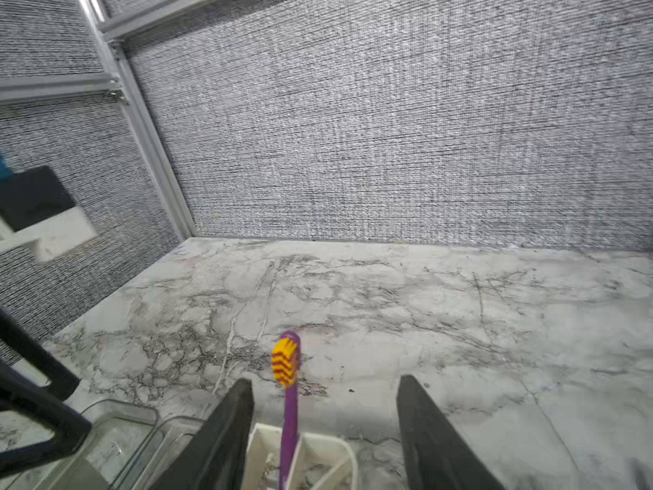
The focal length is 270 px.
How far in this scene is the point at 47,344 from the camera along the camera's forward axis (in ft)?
1.691

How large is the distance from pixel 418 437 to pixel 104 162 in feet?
2.583

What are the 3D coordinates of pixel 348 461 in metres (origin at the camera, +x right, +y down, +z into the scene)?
(0.014, 0.125, 0.173)

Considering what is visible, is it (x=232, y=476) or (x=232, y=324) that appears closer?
(x=232, y=476)

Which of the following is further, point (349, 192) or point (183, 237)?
point (183, 237)

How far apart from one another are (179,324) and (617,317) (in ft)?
2.118

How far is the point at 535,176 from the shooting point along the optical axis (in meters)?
0.429

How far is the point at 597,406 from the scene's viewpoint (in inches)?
10.59

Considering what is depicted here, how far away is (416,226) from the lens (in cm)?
54.0

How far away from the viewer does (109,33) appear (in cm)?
57.0

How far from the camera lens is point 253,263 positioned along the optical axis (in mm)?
630

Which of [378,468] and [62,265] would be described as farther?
[62,265]

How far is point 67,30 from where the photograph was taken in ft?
1.791

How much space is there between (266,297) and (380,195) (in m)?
0.287

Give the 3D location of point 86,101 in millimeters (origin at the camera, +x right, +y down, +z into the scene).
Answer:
(-516, -289, 578)

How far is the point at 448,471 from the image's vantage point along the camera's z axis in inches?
2.42

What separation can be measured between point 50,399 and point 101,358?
1.301 ft

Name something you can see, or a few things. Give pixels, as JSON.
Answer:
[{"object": "toothbrush", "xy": [291, 417]}]
